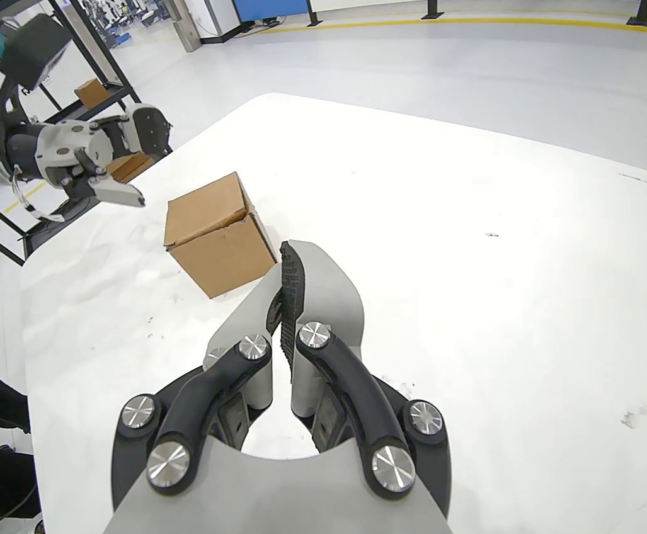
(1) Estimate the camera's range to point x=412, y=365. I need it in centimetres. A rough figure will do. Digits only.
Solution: 23
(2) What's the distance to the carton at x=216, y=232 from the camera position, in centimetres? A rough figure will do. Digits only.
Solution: 27
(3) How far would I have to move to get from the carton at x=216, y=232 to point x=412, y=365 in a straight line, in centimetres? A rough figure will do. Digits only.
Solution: 19
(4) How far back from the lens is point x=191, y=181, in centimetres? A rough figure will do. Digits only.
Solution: 49
